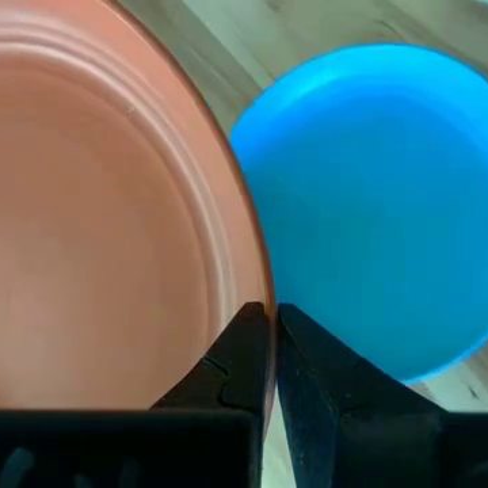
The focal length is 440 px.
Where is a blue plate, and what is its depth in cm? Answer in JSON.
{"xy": [384, 144], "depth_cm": 27.0}
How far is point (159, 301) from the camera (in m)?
0.132
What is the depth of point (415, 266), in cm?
25.5
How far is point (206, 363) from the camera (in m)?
0.072
